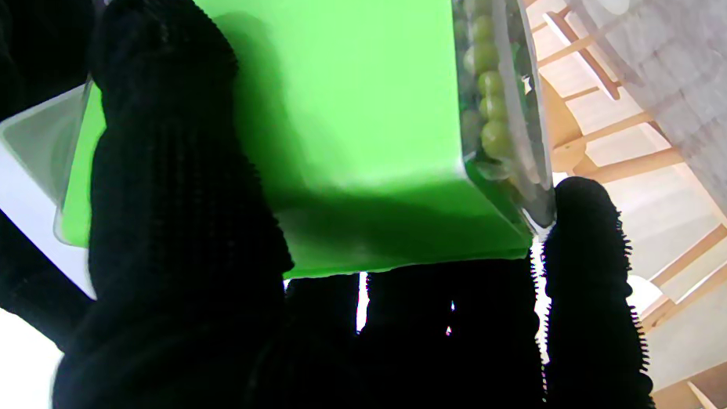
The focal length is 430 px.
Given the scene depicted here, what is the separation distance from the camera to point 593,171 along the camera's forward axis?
0.44 metres

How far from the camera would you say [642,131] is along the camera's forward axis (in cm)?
44.7

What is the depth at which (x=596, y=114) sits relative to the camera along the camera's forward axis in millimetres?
469

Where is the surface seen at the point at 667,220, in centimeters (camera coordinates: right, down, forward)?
(30.8, 1.6, 40.8)

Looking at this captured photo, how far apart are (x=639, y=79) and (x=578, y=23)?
5.01 inches

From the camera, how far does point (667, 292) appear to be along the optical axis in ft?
1.26

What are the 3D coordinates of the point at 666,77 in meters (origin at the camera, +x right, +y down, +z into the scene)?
(0.274, -0.115, 0.362)

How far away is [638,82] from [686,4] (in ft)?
0.53

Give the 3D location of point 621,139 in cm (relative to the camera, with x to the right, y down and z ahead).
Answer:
(28.6, -7.2, 45.0)

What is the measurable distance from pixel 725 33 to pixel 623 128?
212 mm

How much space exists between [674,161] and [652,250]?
0.337ft

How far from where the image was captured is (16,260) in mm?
168

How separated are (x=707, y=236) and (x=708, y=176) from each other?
60 mm

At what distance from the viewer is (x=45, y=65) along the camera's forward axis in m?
0.18

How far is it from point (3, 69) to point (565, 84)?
0.51m

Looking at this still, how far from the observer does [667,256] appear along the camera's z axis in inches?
15.60

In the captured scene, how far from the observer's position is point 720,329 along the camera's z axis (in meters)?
0.36

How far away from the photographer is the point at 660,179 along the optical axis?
0.42m
